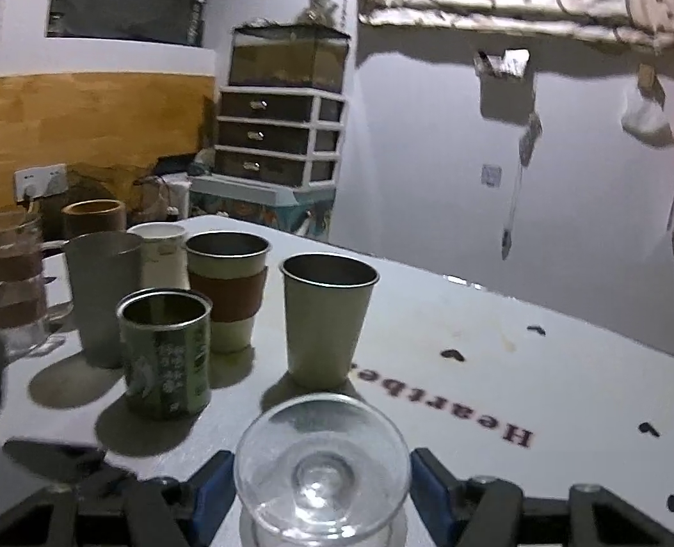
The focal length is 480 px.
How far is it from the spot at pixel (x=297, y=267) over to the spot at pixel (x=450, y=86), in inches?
About 39.0 in apart.
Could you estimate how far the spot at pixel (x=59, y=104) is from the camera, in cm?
Roughly 108.1 cm.
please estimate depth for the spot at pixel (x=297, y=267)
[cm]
It's roughly 41.1 cm from the lens.
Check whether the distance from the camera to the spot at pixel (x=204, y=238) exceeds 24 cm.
Yes.
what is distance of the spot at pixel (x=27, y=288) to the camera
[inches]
The camera is 14.7 in from the spot at pixel (x=27, y=288).
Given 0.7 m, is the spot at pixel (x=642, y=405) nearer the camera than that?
Yes.
